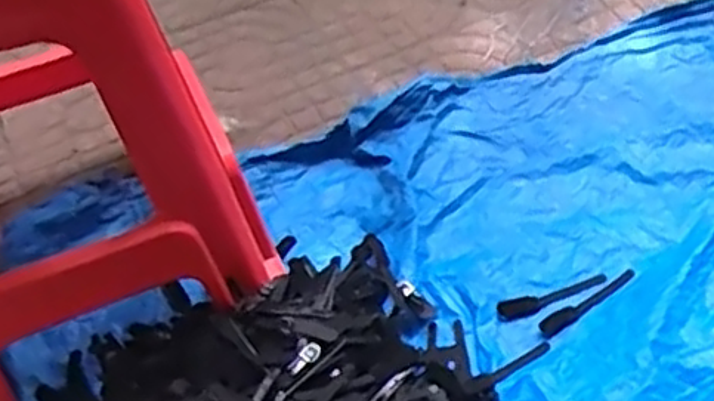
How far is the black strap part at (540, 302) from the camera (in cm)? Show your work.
Edges: (496, 311), (606, 281)
Physical size ~ 13.4 cm
Size in the image = sqrt((606 - 496)**2 + (311 - 281)**2) = 114 px
Focal length ~ 890 px
Distance from the camera = focal length * physical size / size in the image = 890 * 13.4 / 114 = 104.6 cm
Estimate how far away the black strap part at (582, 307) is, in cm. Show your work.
Edges: (540, 333), (634, 271)
Physical size ~ 13.2 cm
Size in the image = sqrt((634 - 540)**2 + (333 - 271)**2) = 113 px
Distance from the camera = focal length * physical size / size in the image = 890 * 13.2 / 113 = 104.0 cm
